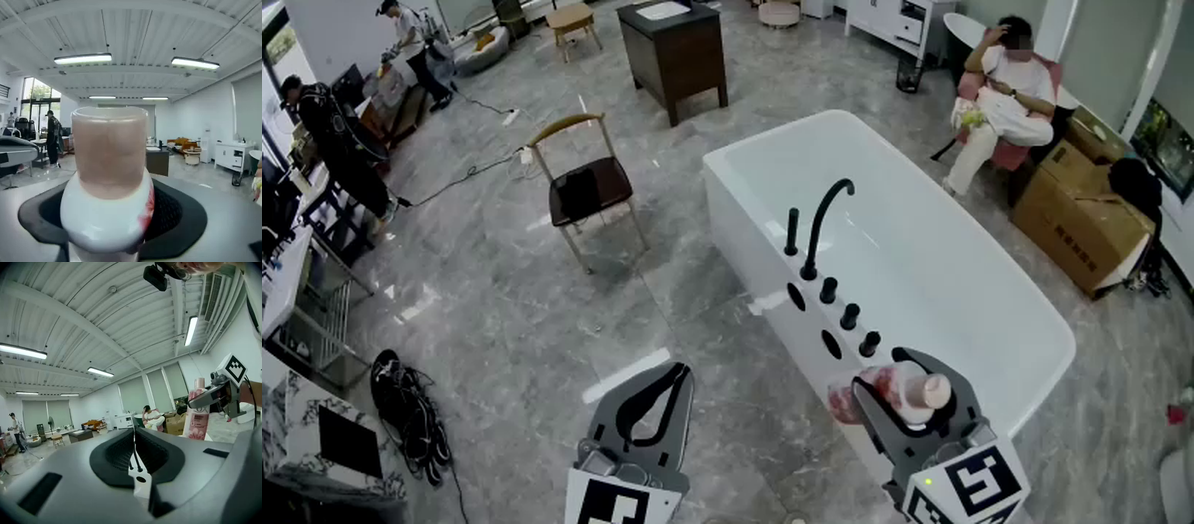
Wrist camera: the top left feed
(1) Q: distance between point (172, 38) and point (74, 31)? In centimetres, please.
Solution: 176.6 centimetres
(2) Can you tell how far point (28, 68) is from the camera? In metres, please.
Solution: About 1.933 metres from the camera.
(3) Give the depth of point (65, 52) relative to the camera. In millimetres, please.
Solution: Roughly 1912 millimetres.
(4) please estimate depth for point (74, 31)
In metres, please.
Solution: Approximately 1.391 metres.
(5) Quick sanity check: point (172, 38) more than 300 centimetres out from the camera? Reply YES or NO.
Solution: NO
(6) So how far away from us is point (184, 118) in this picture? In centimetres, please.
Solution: That's 557.6 centimetres.
